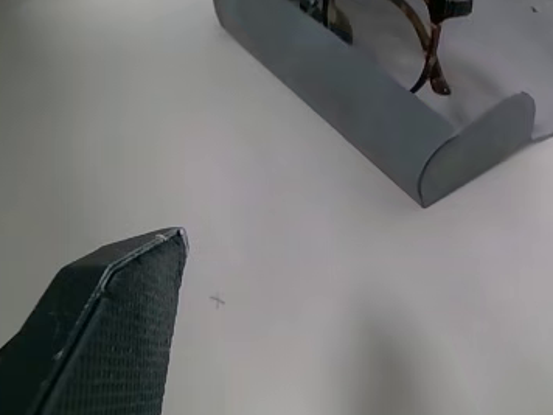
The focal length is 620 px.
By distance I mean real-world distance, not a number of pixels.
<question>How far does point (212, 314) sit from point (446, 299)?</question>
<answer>approx. 7.3 cm</answer>
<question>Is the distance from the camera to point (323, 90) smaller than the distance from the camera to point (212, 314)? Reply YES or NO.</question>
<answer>NO</answer>
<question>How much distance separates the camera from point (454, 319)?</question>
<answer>approx. 18.0 cm</answer>
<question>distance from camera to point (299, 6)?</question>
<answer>approx. 24.3 cm</answer>
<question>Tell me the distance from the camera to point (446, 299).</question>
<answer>approx. 18.5 cm</answer>
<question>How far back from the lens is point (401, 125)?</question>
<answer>approx. 21.2 cm</answer>
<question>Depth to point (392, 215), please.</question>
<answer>approx. 21.3 cm</answer>
